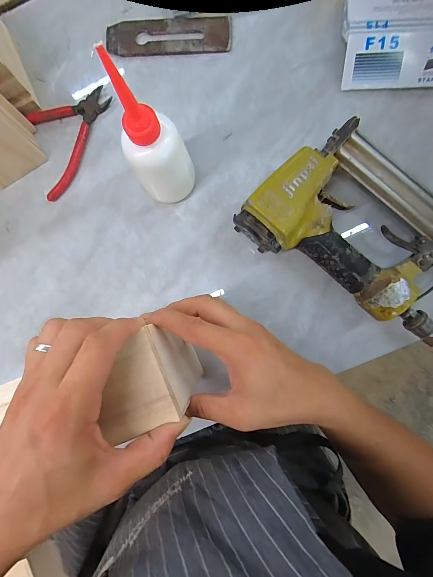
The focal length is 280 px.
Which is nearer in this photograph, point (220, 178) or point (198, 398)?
point (198, 398)

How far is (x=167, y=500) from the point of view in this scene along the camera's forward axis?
0.798ft

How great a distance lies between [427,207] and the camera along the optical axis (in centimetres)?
28.8

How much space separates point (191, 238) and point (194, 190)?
0.060 meters

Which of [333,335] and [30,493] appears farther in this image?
[333,335]

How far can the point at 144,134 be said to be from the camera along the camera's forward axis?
0.770 feet

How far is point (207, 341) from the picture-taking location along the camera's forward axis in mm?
217

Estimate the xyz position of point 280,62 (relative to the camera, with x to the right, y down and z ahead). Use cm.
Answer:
(7.7, -27.2, 33.5)

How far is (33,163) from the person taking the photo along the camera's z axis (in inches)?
13.73

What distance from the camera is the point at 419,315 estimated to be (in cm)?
28.7

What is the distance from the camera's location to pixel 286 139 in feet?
1.097

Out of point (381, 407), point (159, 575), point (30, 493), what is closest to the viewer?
point (30, 493)

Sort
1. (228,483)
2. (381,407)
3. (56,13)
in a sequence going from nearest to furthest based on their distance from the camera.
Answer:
(228,483) < (56,13) < (381,407)

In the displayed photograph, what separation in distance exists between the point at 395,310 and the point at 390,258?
8.1cm

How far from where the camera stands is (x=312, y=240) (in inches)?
11.27

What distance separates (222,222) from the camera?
0.341 meters

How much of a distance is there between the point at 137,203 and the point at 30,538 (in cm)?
31.2

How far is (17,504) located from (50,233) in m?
0.298

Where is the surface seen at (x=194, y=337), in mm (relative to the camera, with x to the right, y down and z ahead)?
(-17, 38, 219)

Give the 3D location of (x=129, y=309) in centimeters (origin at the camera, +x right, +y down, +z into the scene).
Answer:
(-10.8, 2.5, 34.5)

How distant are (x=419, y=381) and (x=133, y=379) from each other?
3.615ft

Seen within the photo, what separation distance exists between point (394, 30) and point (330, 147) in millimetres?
151
